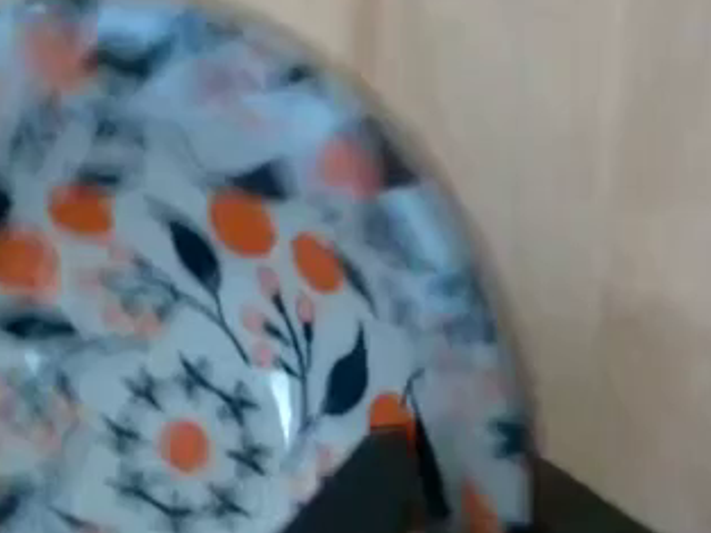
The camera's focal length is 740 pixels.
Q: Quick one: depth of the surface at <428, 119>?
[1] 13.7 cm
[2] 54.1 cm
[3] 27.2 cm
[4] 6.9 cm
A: 1
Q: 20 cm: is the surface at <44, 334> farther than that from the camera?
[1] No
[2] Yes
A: 1
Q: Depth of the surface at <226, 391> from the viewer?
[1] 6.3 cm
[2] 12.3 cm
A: 2
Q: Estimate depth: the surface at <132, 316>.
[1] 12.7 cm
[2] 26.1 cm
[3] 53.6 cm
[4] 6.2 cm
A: 1
